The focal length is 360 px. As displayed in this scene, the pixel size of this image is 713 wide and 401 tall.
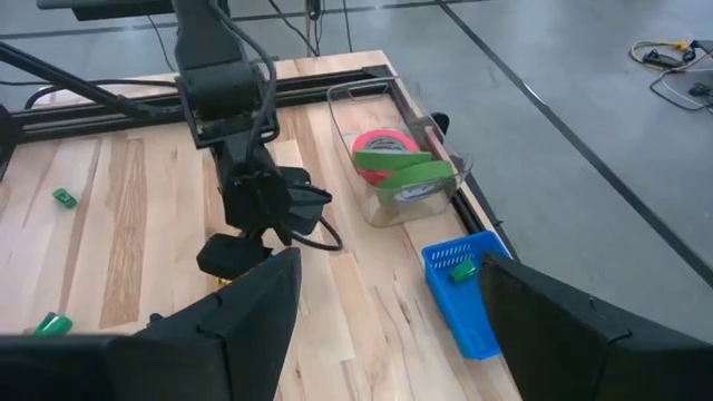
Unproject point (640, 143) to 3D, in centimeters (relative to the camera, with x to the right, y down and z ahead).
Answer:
(162.5, -33.9, 205.8)

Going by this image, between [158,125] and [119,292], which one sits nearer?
[119,292]

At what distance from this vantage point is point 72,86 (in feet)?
2.004

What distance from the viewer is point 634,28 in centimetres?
296.9

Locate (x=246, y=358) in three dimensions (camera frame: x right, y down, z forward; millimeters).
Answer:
(-21, 30, 68)

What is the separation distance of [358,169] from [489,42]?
104.90 inches

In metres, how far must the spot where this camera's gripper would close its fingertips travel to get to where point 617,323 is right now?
0.058

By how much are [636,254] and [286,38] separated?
8.105ft

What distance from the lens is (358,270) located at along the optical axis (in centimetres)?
53.0

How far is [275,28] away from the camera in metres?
2.698

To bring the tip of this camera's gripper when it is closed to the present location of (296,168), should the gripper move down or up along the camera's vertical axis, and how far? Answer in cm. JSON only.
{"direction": "up", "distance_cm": 6.5}

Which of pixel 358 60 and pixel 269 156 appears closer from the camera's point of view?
pixel 269 156

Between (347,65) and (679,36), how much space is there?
11.365ft

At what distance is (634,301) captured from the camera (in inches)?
56.36

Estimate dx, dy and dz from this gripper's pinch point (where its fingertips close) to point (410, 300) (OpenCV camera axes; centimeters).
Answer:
(6.4, 11.8, 39.5)

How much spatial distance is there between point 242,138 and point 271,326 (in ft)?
0.936

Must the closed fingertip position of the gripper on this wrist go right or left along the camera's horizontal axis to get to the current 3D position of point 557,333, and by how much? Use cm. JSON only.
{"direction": "right", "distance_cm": 2.9}

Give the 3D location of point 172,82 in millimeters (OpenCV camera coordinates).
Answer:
(-402, -259, 780)

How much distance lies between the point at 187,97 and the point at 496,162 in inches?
71.69

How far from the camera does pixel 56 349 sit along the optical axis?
0.035 meters

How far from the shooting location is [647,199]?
70.06 inches

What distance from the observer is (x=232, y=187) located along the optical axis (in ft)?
1.010

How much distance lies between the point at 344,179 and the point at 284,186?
317mm

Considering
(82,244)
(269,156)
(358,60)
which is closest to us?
(269,156)

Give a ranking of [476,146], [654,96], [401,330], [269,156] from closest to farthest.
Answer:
[269,156] < [401,330] < [476,146] < [654,96]

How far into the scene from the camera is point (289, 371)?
0.439 meters

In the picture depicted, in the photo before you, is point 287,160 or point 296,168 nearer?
point 296,168
